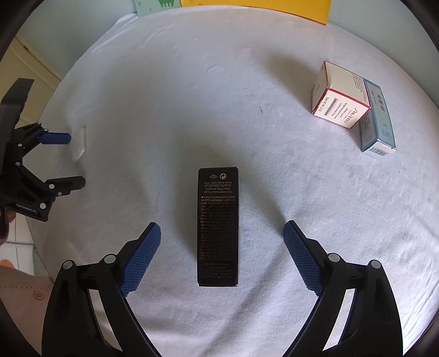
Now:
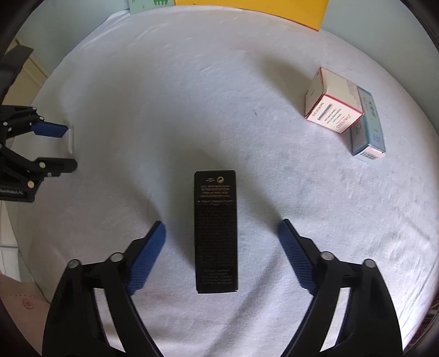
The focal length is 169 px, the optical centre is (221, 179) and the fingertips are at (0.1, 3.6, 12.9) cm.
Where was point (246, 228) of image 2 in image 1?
[251, 224]
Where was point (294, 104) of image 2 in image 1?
[300, 100]
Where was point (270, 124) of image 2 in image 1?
[275, 121]
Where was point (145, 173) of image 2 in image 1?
[154, 171]
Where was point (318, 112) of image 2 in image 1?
[325, 107]
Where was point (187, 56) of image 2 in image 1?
[194, 57]
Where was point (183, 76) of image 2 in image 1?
[190, 77]
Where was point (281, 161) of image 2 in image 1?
[287, 158]
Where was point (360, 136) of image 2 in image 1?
[369, 131]
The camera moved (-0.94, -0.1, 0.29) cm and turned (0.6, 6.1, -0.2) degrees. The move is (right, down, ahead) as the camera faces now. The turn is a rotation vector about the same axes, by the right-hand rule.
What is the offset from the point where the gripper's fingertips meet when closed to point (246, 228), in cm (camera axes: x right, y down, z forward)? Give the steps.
Same point in image 1: (251, 224)
Lens distortion: too large to triangulate
Estimated depth ≈ 11.5 cm
Right of the camera ≈ 1.8 cm
Down from the camera ≈ 3.5 cm
Offset = (right, down, depth) - fingertips = (1.8, 3.5, 11.5) - (0.1, 3.6, 12.9) = (1.7, -0.1, -1.4) cm
Between the fingers? yes
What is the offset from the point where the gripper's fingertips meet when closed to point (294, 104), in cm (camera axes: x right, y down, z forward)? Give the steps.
Same point in image 1: (300, 100)
Lens distortion: too large to triangulate
Estimated depth ≈ 13.8 cm
Right of the camera ≈ 6.9 cm
Down from the camera ≈ -7.1 cm
Offset = (right, down, depth) - fingertips = (6.9, -7.1, 13.8) - (0.1, 3.6, 12.9) = (6.8, -10.7, 0.9) cm
Between the fingers? no
